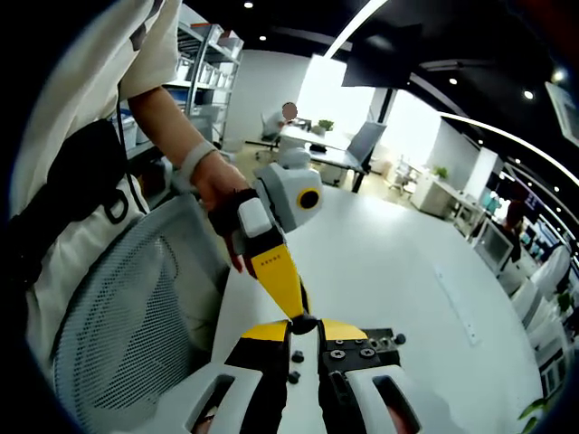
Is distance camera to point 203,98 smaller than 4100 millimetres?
yes
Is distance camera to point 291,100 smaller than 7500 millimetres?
yes
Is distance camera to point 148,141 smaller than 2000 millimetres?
yes
